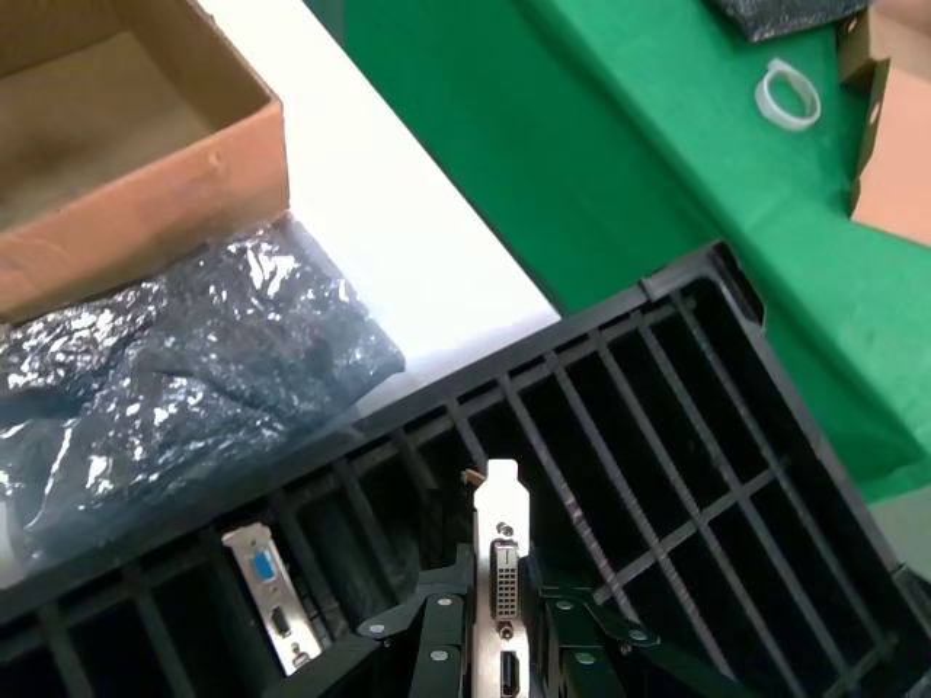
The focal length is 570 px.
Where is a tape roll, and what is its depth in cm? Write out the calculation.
Position in the image: (786, 95)
Edge pixels: (761, 80), (819, 119)
Size in pixels = √((819 − 761)² + (119 − 80)²) = 70 px
Real size ≈ 9.4 cm
Depth = focal length × real size / size in pixels = 570 × 9.4 / 70 = 76.5 cm
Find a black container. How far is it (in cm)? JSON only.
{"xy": [611, 311], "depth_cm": 38.4}
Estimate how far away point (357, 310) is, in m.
0.447
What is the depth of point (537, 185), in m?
0.872
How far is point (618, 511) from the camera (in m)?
0.376
